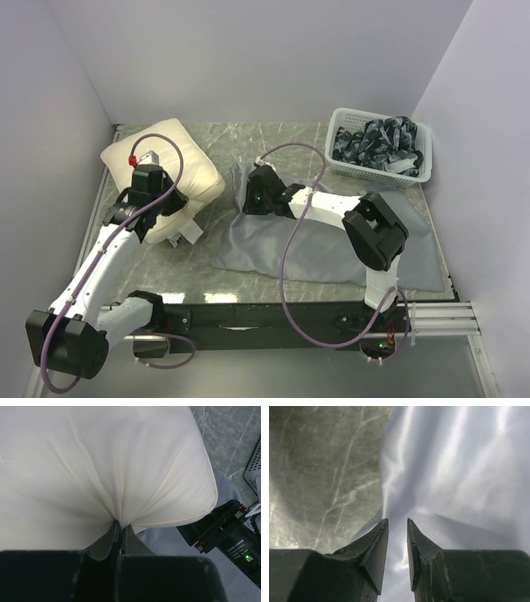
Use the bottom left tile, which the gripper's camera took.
**please estimate depth for the pillow seen at <102, 459>
Report lengths in millimeters.**
168

**please estimate depth for the spot at <48, 511>
Report lengths in millimeters.**
191

**please estimate depth for the spot at <170, 487>
Report lengths in millimeters.**
150

**please estimate depth for the spot at <72, 462>
Report lengths in millimeters.**
177

**please estimate depth for the spot at <85, 485>
Report lengths in millimeters.**
176

